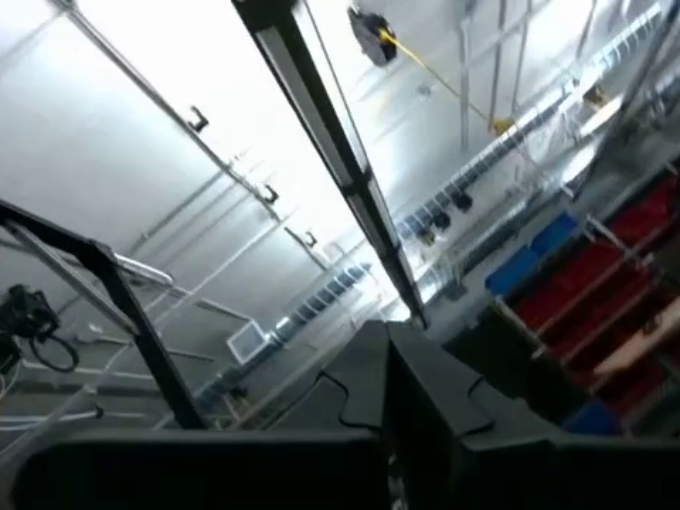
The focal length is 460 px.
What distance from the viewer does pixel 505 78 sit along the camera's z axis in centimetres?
292.6

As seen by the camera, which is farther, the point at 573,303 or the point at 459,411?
the point at 573,303

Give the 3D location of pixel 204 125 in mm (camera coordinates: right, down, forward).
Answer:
(-595, -569, 2020)

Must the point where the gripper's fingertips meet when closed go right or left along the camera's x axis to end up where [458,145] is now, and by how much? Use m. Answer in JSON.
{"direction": "right", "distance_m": 0.824}

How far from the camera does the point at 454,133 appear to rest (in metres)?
3.104

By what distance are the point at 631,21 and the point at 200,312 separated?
342.9 cm

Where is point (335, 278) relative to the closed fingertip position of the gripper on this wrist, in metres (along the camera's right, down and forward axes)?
(-0.050, 0.156, 3.323)

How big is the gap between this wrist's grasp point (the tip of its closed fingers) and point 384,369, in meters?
0.032

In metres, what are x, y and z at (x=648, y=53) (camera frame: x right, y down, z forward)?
(2.020, -1.324, 2.959)

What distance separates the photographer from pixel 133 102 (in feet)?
5.835

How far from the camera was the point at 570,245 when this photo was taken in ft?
11.043

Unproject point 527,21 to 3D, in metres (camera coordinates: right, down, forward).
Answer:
(1.083, -1.346, 2.623)

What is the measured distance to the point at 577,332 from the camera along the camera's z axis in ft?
10.515

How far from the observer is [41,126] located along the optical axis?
1.646 meters

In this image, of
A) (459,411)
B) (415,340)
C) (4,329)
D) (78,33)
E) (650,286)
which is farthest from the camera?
(650,286)

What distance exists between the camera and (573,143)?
3602mm

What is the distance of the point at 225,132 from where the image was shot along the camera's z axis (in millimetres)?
2108

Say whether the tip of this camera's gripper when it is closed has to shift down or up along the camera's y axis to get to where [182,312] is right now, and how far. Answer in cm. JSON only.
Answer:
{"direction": "down", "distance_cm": 34.2}

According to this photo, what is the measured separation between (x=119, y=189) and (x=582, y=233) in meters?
3.055

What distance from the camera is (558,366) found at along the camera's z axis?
3213mm

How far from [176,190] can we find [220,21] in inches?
31.58

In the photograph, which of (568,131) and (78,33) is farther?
(568,131)

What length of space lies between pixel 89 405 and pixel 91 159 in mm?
2057

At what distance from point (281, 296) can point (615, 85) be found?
9.443 ft

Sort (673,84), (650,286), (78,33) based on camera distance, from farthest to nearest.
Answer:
(673,84) > (650,286) > (78,33)

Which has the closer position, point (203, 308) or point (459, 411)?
point (459, 411)

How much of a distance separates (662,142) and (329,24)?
2.817 m
